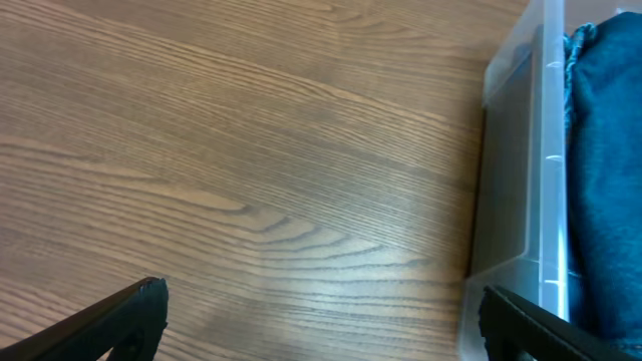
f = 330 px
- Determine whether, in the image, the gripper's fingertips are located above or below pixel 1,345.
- In the image, the gripper's fingertips are above pixel 1,345.
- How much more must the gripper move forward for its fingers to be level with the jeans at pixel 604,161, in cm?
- Estimated 14.0 cm.
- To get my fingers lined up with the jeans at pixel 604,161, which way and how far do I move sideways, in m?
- Looks like 0.200 m right.
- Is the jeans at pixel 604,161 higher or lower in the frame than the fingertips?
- The jeans at pixel 604,161 is higher in the frame.
